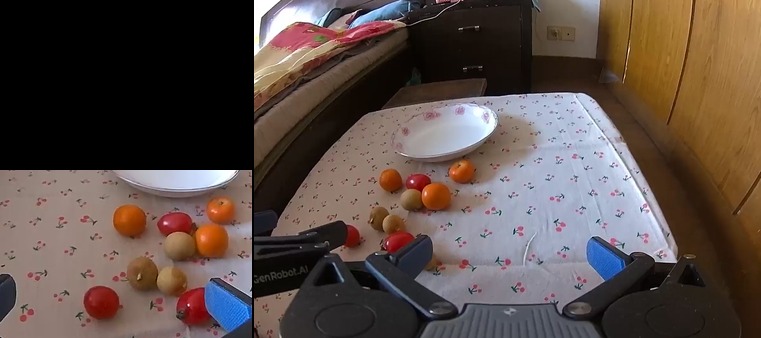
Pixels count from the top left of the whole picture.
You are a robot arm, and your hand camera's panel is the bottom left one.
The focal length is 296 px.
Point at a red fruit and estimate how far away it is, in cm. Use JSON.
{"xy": [100, 302], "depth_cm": 22.9}
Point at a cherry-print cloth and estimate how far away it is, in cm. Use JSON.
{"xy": [19, 197], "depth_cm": 36.8}
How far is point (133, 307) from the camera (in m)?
0.25
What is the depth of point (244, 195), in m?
0.36
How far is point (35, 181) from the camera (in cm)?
39.7
